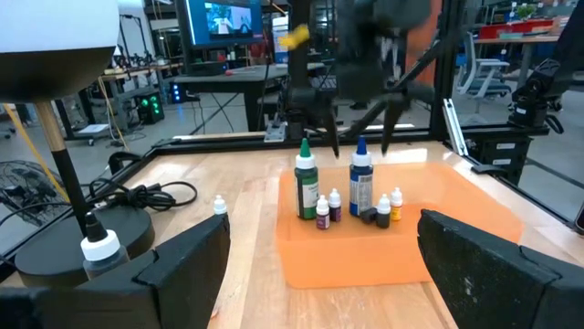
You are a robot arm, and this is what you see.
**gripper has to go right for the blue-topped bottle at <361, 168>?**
Yes

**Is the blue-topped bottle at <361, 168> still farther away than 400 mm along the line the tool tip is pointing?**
No

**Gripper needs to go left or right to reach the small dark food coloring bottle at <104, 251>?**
Left

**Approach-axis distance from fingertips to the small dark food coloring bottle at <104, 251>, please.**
0.11 m

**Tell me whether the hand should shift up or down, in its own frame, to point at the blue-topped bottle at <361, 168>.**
Down

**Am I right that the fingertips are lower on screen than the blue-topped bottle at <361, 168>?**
Yes

